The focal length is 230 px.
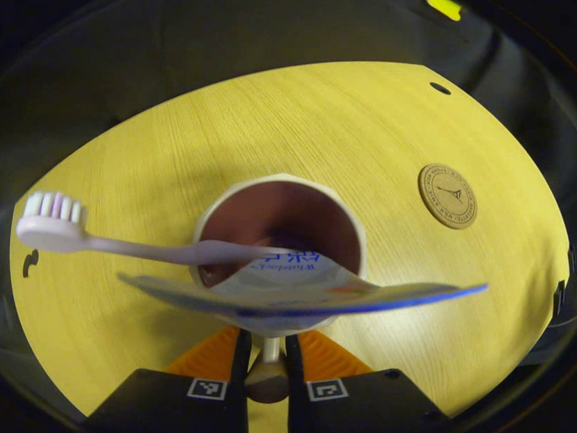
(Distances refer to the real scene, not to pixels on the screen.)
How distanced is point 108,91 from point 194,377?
354mm

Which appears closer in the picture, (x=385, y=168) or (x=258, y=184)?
(x=258, y=184)

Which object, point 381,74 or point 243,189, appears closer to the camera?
point 243,189

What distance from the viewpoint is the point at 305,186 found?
4.41 inches

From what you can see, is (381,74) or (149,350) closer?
(149,350)

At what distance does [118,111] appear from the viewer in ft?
0.734

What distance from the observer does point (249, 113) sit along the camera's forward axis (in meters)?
0.268

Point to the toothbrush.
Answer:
(53, 233)

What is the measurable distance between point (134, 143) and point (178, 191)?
0.447 ft

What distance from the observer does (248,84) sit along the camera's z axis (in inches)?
11.77

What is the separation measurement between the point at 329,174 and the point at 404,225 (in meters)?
0.099

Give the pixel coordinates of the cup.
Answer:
(279, 238)

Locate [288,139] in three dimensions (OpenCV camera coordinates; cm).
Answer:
(0.1, -10.3, 24.8)

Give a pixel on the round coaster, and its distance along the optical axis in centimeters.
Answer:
(447, 195), 22.4 centimeters

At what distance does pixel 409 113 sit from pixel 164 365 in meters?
0.497

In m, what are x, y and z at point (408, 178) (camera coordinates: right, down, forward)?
(0.142, -0.052, 0.233)

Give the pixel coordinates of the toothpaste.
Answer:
[298,292]

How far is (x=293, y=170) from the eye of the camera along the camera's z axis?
23.1 cm

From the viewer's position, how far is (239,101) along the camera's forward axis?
0.912 ft

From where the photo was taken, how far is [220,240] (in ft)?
0.390

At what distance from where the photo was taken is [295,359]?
8.6 cm
